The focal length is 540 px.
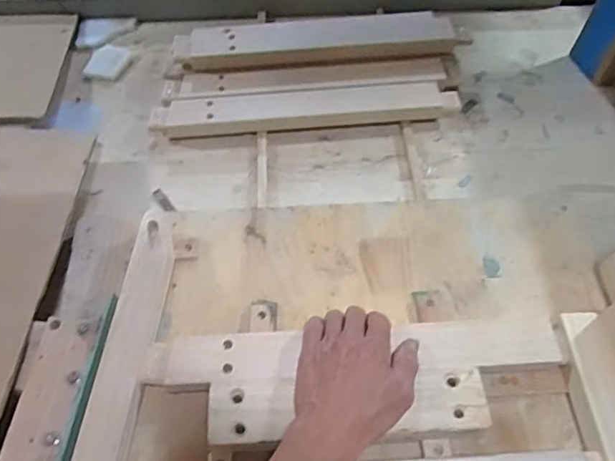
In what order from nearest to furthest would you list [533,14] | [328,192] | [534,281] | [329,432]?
[329,432] → [534,281] → [328,192] → [533,14]

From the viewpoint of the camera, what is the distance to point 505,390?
0.542m

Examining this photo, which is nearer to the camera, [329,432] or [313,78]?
[329,432]

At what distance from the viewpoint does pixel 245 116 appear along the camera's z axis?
29.49 inches

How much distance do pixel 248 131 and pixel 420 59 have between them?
0.277 meters

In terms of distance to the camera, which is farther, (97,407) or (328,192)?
(328,192)

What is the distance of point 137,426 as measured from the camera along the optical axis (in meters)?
0.520

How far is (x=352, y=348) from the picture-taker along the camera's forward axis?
1.579 ft

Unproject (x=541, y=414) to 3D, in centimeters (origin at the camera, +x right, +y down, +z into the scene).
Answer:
(23.1, 18.1, 53.7)

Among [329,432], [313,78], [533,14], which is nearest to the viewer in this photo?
[329,432]

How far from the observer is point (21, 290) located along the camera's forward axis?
543 millimetres

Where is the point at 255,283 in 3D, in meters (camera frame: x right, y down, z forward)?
(-0.059, 0.059, 0.608)

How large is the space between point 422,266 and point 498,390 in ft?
0.510

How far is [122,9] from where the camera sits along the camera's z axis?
2.913 feet

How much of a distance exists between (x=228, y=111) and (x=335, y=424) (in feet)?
1.522

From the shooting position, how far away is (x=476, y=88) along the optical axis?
0.811 meters

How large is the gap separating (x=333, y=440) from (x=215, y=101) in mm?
493

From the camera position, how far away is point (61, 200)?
1.983 feet

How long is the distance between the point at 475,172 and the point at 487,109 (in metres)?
0.115

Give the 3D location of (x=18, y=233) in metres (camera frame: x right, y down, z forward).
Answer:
(-0.315, 0.003, 0.583)

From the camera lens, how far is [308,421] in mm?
443

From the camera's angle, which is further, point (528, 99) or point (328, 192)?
point (528, 99)

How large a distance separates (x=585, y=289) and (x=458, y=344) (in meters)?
0.184
